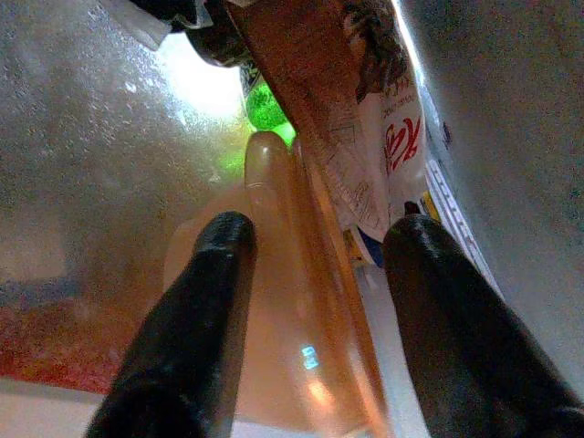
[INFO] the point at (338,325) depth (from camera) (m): 0.113
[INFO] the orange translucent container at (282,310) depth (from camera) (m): 0.110
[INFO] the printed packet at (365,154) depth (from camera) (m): 0.262
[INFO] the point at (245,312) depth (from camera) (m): 0.078
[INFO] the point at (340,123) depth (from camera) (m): 0.252
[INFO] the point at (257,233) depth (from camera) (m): 0.107
